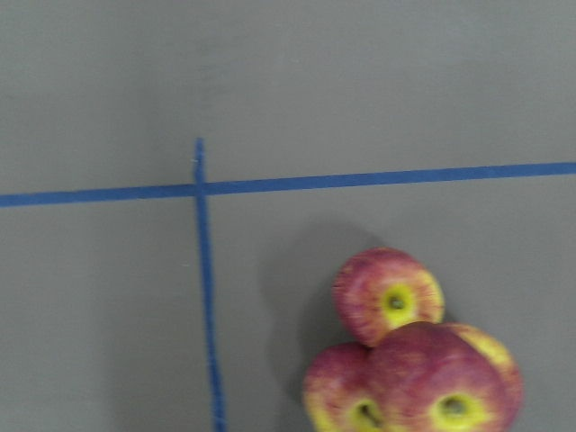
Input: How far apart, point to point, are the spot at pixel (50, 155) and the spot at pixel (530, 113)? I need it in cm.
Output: The distance is about 37.9 cm.
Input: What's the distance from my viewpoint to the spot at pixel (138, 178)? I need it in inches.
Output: Depth: 12.8 in.
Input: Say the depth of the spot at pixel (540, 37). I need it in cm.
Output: About 33.6 cm from the camera.
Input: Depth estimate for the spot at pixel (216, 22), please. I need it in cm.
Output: Maybe 32.9 cm.
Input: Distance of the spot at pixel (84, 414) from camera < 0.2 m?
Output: nope
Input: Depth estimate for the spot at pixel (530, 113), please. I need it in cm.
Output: I'd estimate 33.3 cm.
